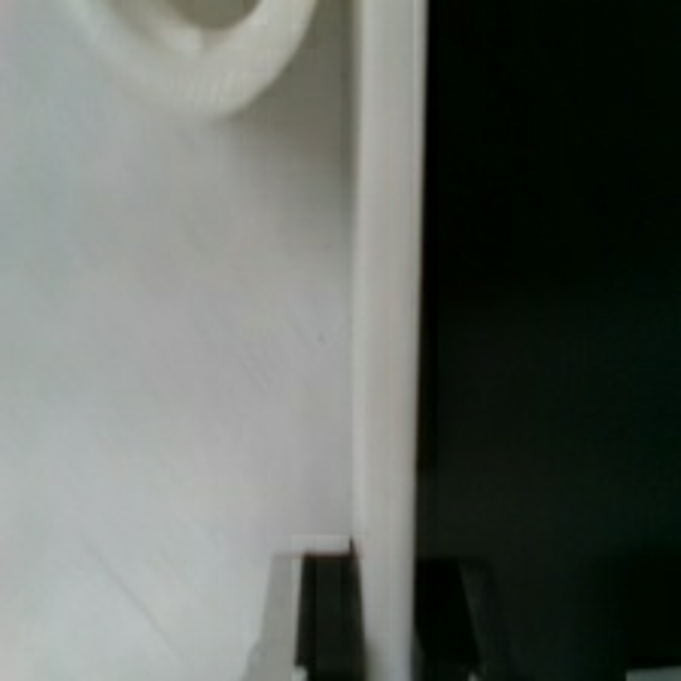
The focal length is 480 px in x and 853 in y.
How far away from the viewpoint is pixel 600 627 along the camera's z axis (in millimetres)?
111
